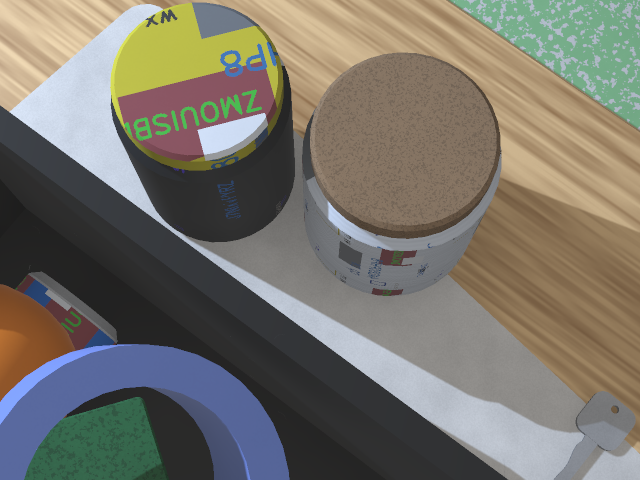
Find the depth of the surface at (441, 133). Measure in cm. 44.3
Find the depth of the surface at (179, 114). Measure in cm. 43.8
Find the depth of the jar at (398, 172). Measure in cm. 43.8
Find the depth of the key at (598, 430). Measure in cm. 52.0
Find the depth of the surface at (210, 115). Measure in cm. 43.8
Find the depth of the surface at (165, 326). Measure in cm. 53.3
Which is nearer in depth, the surface at (6, 246) or the surface at (127, 261)? surface at (127, 261)
Compute the depth of the surface at (220, 79) in camera coordinates. Measure in cm. 44.2
